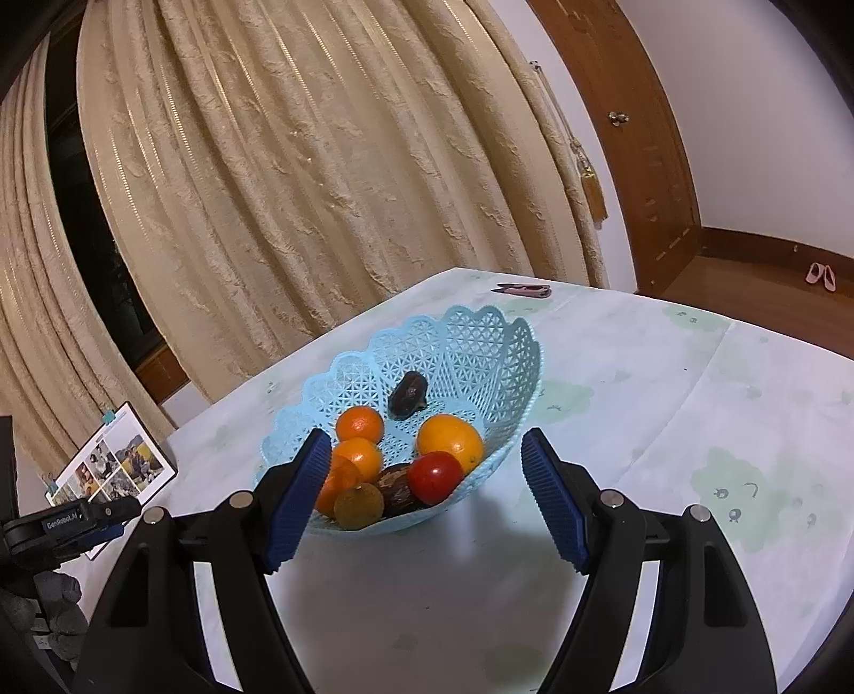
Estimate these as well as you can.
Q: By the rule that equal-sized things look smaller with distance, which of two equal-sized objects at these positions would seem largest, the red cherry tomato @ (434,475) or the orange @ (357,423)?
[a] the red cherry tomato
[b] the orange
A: [a] the red cherry tomato
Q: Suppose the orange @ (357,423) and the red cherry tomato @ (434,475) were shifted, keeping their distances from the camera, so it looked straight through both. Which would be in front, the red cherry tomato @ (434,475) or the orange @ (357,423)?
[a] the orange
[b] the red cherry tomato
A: [b] the red cherry tomato
